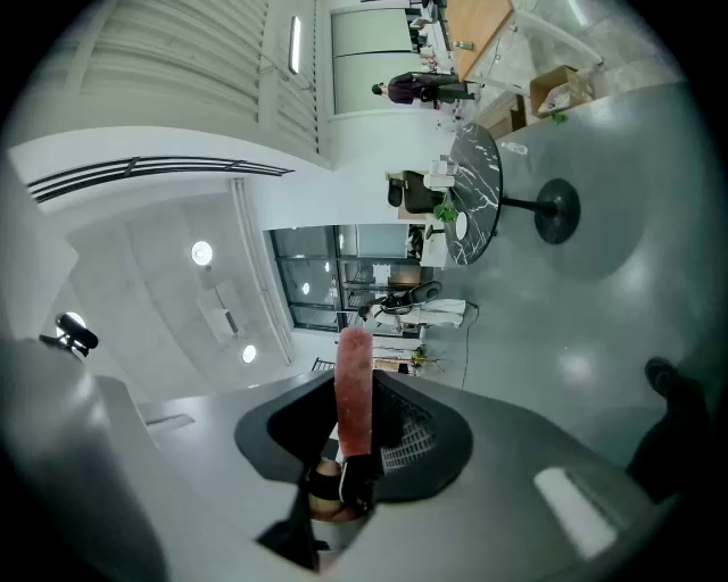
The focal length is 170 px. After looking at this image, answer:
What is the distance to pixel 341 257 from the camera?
467.0 centimetres

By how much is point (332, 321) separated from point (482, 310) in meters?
4.869

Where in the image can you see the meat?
(353, 387)

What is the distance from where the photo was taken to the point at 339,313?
18.137 feet

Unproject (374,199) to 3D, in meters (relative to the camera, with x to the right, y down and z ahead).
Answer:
(0.305, -1.970, 3.518)

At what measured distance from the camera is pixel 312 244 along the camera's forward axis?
4658 millimetres

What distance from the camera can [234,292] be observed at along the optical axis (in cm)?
425.1

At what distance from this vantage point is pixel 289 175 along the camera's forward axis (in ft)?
11.426

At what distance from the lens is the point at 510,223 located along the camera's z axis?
1302 millimetres

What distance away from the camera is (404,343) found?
18.403ft

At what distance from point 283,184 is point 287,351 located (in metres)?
5.728

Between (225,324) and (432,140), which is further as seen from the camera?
(225,324)

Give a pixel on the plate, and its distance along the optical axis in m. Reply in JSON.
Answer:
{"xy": [460, 226], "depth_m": 0.925}

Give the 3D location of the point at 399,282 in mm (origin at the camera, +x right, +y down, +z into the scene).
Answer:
(1090, -177, 4732)

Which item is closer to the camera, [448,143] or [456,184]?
[456,184]

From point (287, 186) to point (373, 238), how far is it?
8.225 feet

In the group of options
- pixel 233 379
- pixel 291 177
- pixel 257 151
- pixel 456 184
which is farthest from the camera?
pixel 233 379

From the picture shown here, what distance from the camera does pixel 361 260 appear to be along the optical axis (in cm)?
462.1

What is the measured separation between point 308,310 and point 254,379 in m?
3.238
